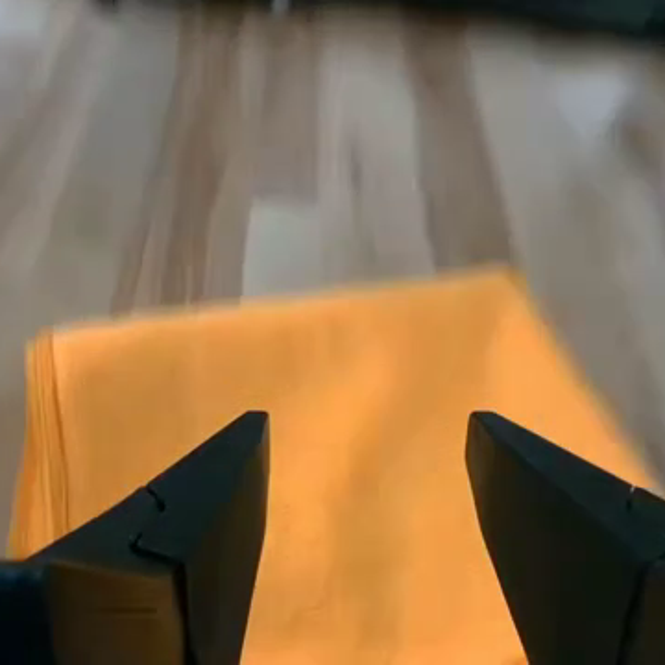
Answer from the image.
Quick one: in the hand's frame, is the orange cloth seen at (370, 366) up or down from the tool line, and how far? 3.9 cm down.
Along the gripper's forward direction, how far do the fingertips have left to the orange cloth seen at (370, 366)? 13.0 cm.
